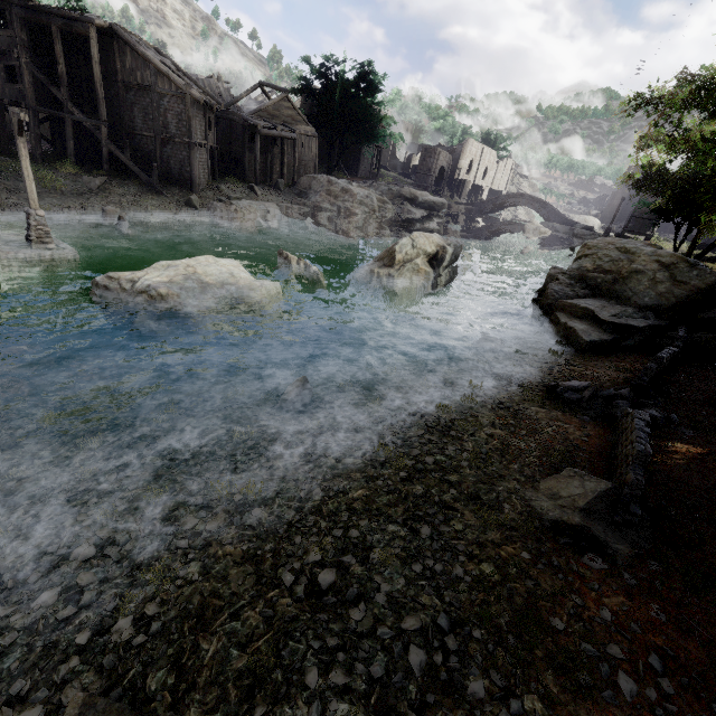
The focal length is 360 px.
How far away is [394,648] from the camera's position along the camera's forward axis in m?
3.89

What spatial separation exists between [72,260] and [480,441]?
18.6 m

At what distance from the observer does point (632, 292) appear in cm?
1566

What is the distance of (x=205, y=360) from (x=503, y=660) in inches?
404

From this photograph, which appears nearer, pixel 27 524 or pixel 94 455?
pixel 27 524

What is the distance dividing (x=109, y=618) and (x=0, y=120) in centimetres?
3533

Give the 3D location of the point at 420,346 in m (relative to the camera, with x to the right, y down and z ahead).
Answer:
(2.45, -0.46, 14.11)

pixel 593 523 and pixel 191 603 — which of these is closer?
pixel 191 603

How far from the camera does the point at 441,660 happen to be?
378 cm

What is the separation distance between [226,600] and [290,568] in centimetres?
83

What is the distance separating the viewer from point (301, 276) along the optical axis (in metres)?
18.5

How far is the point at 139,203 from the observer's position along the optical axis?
24.3 meters

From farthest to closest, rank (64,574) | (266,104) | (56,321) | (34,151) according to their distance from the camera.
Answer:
(266,104), (34,151), (56,321), (64,574)

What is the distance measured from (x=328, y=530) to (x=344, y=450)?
2.09 meters

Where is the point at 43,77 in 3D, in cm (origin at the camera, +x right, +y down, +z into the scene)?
(-2066, -1838, 2348)

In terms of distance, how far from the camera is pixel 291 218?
2970 cm

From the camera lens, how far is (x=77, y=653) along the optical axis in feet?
12.9

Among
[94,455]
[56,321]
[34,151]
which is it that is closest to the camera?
[94,455]

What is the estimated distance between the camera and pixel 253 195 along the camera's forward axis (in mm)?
31812

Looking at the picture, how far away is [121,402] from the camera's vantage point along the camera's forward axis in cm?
890

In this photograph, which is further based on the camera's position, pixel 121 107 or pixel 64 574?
pixel 121 107

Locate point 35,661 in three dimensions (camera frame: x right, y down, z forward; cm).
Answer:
(-348, 328, 386)

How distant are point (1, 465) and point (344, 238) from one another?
90.4ft
